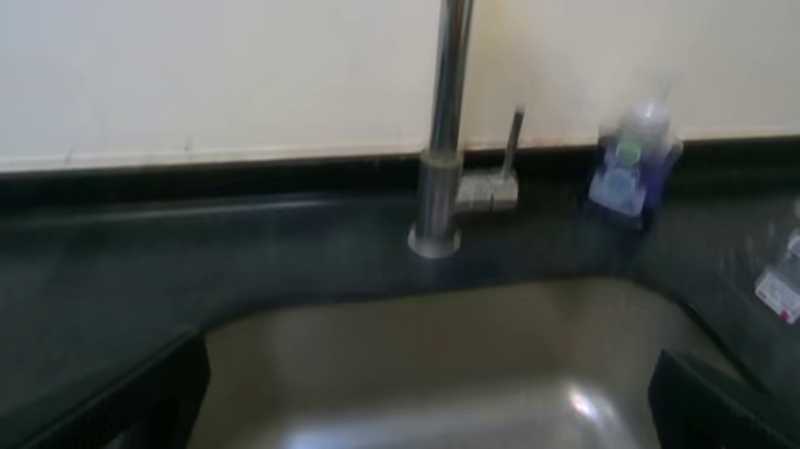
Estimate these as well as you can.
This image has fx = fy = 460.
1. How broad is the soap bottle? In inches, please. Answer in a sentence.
The width across the soap bottle works out to 2.8 inches.
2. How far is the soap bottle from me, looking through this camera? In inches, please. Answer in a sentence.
From where the picture was taken, the soap bottle is about 17.1 inches away.
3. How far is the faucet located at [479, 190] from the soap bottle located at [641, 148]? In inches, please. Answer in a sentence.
The 3D distance between the faucet located at [479, 190] and the soap bottle located at [641, 148] comes to 6.6 inches.
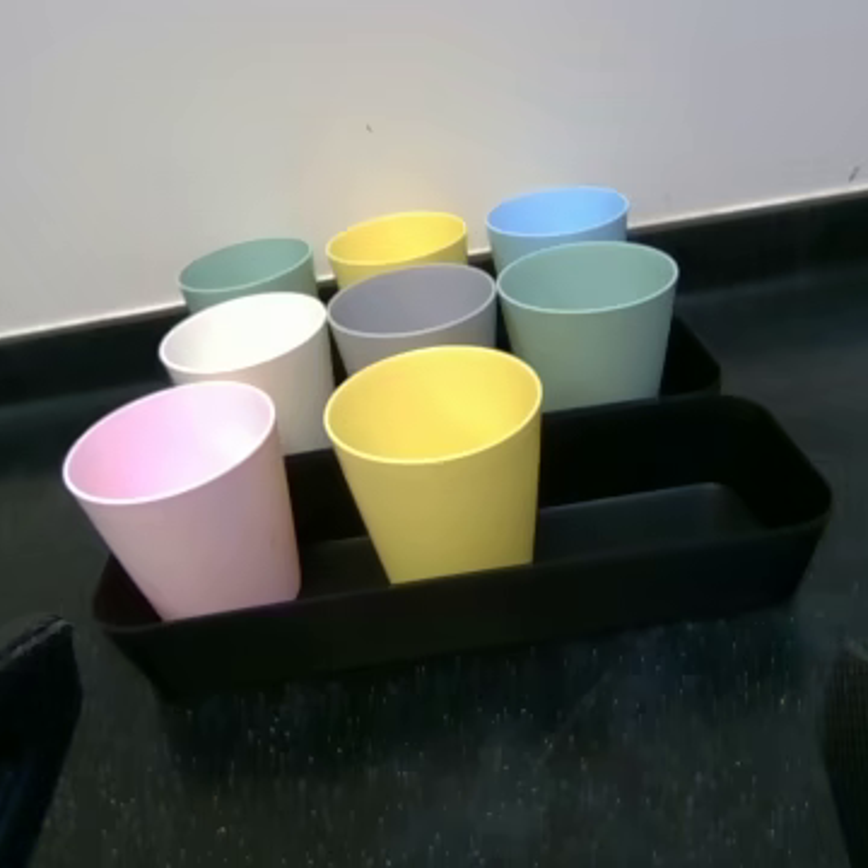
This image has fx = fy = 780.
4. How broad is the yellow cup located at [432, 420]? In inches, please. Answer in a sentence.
The width across the yellow cup located at [432, 420] works out to 2.6 inches.
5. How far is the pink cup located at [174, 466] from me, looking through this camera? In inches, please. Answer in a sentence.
From where the picture was taken, the pink cup located at [174, 466] is about 12.5 inches away.
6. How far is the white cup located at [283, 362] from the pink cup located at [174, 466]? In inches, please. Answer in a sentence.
The 3D distance between the white cup located at [283, 362] and the pink cup located at [174, 466] comes to 2.5 inches.
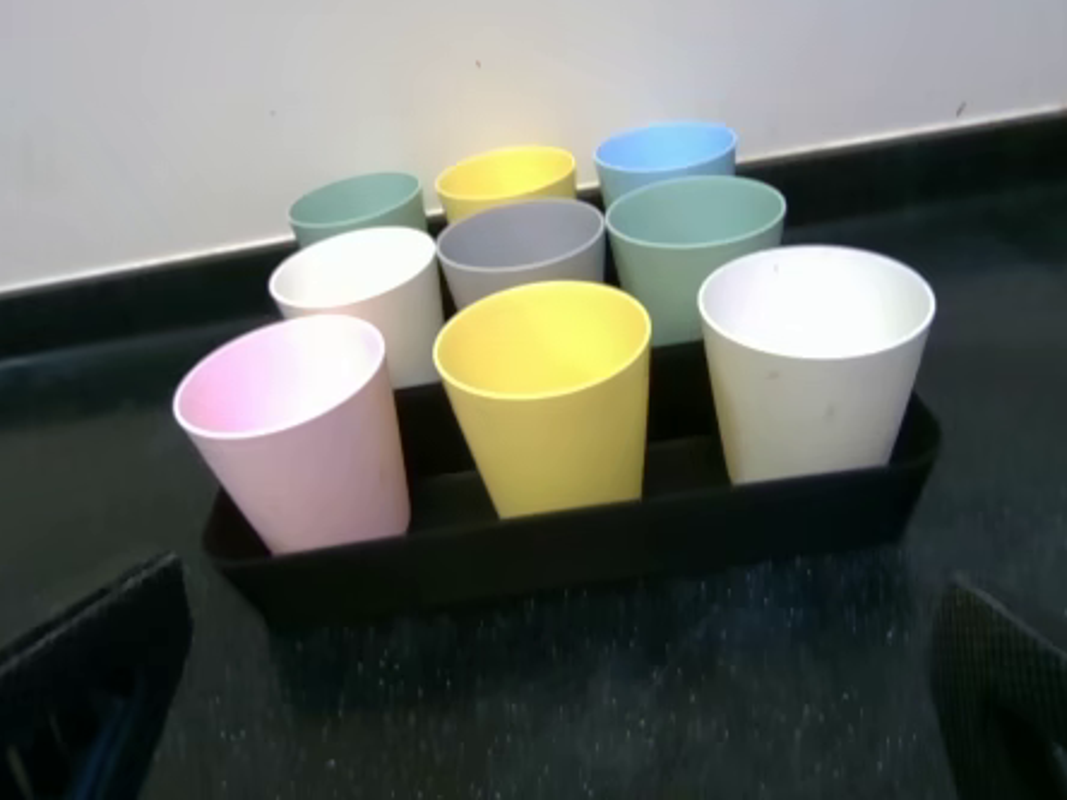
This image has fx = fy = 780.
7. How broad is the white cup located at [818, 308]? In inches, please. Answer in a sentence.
The width across the white cup located at [818, 308] works out to 2.7 inches.
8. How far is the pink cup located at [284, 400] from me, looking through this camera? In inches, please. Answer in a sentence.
From where the picture was taken, the pink cup located at [284, 400] is about 12.5 inches away.
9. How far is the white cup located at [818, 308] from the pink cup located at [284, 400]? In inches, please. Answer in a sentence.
The 3D distance between the white cup located at [818, 308] and the pink cup located at [284, 400] comes to 8.4 inches.
